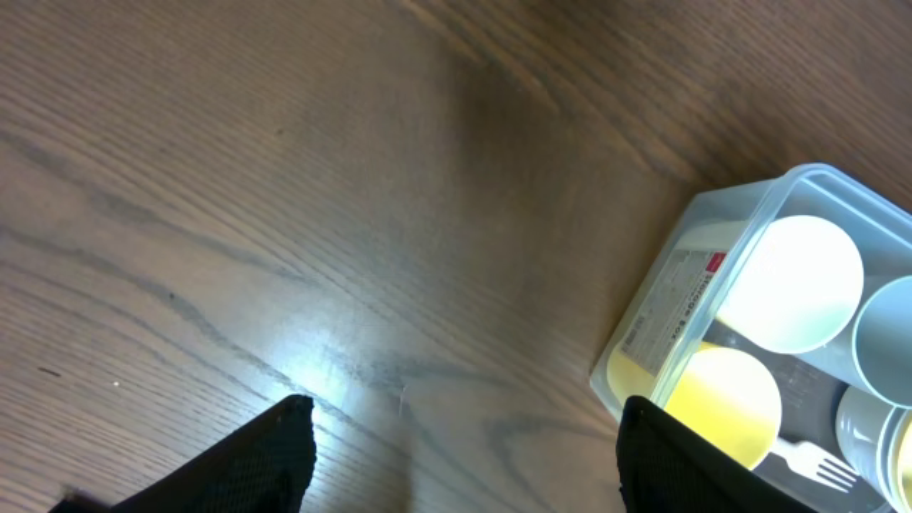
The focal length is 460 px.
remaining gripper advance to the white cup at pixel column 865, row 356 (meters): 0.141
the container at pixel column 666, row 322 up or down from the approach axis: down
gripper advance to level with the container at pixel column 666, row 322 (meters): 0.153
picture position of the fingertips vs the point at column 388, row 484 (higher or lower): higher
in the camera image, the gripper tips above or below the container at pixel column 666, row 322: below
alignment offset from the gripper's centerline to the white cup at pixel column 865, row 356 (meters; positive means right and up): (0.233, -0.095)
